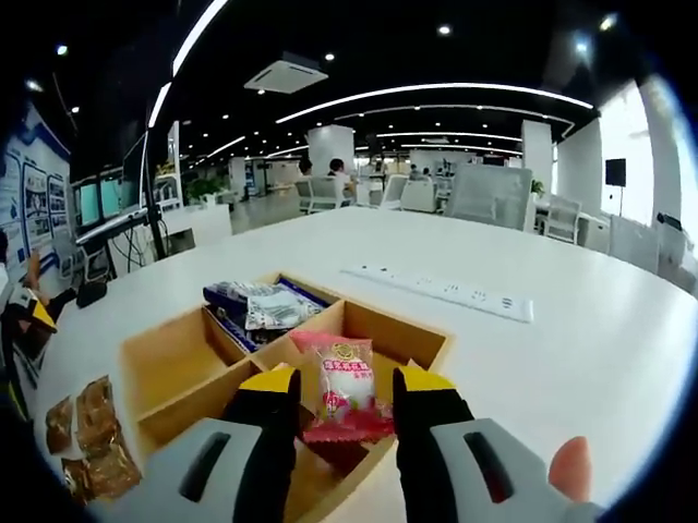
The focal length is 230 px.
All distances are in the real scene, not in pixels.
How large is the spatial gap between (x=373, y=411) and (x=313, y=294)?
0.15 m

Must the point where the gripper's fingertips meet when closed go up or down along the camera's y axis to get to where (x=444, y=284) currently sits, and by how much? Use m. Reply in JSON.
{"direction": "up", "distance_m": 0.027}

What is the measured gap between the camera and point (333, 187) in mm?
2929

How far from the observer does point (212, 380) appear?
0.11m

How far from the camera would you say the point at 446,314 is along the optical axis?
9.71 inches

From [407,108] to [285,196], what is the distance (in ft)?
10.77

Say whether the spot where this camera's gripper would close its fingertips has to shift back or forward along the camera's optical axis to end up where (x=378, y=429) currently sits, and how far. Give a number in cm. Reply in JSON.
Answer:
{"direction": "back", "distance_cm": 4.5}

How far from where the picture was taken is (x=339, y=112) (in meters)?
4.36

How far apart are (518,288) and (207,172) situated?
611.5 cm

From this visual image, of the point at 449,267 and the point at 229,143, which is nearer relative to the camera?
the point at 449,267

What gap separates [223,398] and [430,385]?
0.13m

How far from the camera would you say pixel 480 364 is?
16.8 cm

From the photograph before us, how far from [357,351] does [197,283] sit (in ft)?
1.14

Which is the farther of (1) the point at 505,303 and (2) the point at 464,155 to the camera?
(2) the point at 464,155

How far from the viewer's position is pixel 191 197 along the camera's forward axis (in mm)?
1638

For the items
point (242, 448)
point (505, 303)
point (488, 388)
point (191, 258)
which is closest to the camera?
point (242, 448)

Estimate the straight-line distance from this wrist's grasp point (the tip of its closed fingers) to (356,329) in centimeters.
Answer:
7.2

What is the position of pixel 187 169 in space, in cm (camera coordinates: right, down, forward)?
(-385.6, -231.7, 420.5)

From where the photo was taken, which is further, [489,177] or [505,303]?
[489,177]

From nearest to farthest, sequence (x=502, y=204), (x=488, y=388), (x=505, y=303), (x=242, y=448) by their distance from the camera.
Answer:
(x=242, y=448), (x=488, y=388), (x=505, y=303), (x=502, y=204)

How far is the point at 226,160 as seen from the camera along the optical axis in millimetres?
4605

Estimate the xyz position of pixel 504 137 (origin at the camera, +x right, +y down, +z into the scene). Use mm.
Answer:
(3829, -3106, 3967)

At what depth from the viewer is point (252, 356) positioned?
0.438 ft

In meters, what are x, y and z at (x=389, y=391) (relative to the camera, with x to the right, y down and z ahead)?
(0.032, 0.093, 0.149)

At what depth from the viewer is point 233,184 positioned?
4.54 m

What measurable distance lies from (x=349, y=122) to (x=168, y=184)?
4229mm

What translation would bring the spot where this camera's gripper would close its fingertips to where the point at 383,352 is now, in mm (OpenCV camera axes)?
(20, 19, 57)
